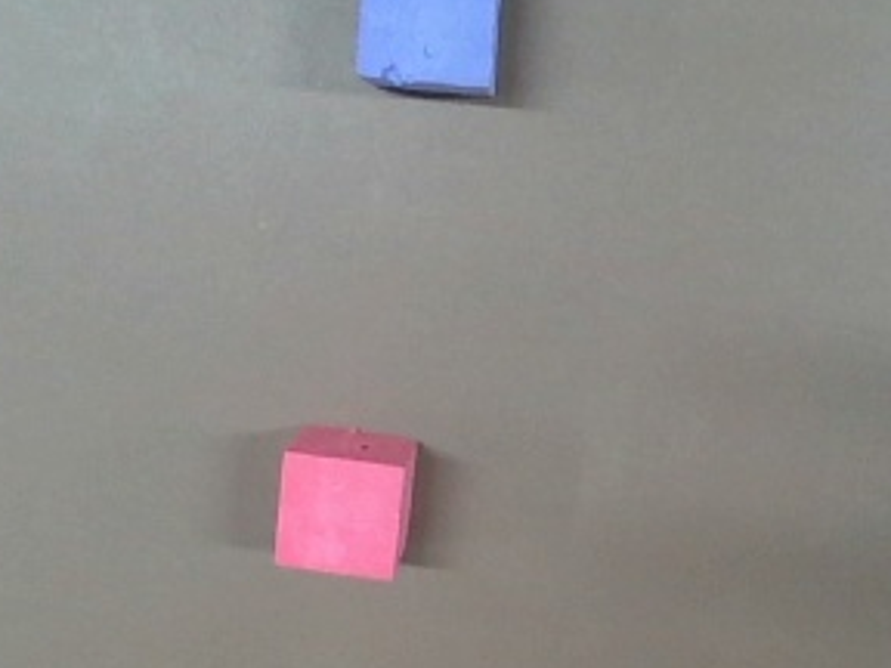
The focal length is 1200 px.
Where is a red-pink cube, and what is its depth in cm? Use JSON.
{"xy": [344, 480], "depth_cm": 57.9}
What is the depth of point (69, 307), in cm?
62.3
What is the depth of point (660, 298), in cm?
61.6
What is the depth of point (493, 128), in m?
0.600
